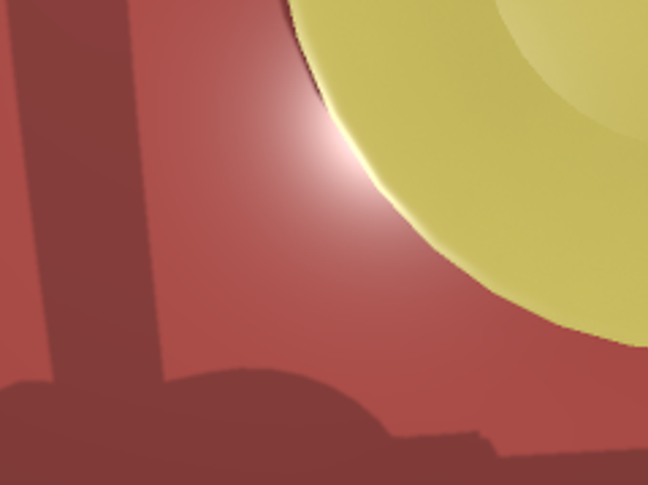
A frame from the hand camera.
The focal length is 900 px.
What is the Euclidean distance between the point at 622,115 and the point at 386,125 in mm?
Answer: approx. 48 millimetres
Estimate the distance from the camera to the point at 622,115. Report lengths in mm.
Answer: approx. 166 millimetres
Which of the point at 153,372 and the point at 380,23 is at the front, depth-wise?
Answer: the point at 380,23
What's the distance to the point at 502,28 from the camera position in mm?
Answer: approx. 161 millimetres
From where this photo was taken, how far away is the point at 386,125 in mm?
Answer: approx. 151 millimetres
Taking 400 millimetres as the threshold, is the point at 123,180 beyond it from the camera?
Answer: no
Camera-to-point at 581,231 range in mm?
Answer: approx. 161 millimetres
